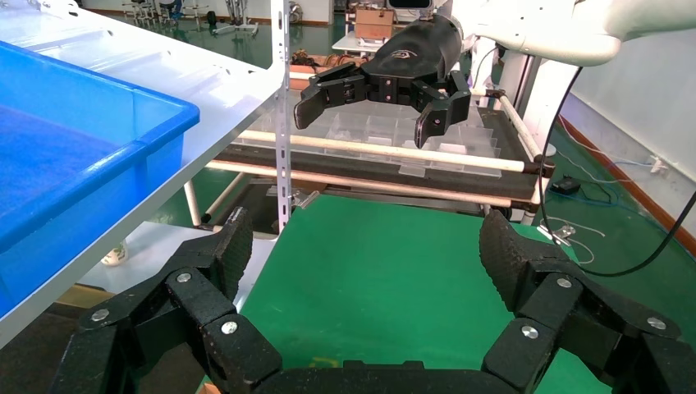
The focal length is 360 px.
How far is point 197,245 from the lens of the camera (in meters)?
0.128

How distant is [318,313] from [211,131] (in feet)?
1.098

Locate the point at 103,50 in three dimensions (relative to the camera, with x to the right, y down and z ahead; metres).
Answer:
(-0.499, -0.306, 0.717)

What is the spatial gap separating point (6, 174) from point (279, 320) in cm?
39.5

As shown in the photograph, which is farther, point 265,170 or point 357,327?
point 265,170

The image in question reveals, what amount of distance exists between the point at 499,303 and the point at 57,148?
0.680 m

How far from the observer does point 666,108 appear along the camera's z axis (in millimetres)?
2390

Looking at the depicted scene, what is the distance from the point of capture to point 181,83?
25.81 inches

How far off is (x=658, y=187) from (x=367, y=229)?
2.583m

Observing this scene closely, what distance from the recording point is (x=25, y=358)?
0.511m

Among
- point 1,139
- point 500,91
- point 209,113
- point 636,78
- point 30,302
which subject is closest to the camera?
point 30,302

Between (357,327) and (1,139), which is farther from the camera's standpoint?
(357,327)

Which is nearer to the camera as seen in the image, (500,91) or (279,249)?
(279,249)

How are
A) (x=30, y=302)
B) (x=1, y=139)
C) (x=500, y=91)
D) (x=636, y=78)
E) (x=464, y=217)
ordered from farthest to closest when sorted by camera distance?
(x=636, y=78) → (x=500, y=91) → (x=464, y=217) → (x=1, y=139) → (x=30, y=302)

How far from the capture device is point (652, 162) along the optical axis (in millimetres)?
2435

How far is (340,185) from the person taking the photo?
3.503 feet

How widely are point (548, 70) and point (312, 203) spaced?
4.469 ft

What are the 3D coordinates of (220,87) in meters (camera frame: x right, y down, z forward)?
(-0.241, -0.214, 0.667)

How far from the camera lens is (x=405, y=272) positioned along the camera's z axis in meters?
0.691

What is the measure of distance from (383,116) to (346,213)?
2.015 ft

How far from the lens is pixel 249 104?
0.586 metres

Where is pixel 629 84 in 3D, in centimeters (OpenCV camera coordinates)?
(217.5, -90.2, 273.6)

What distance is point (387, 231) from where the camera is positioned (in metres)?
0.790
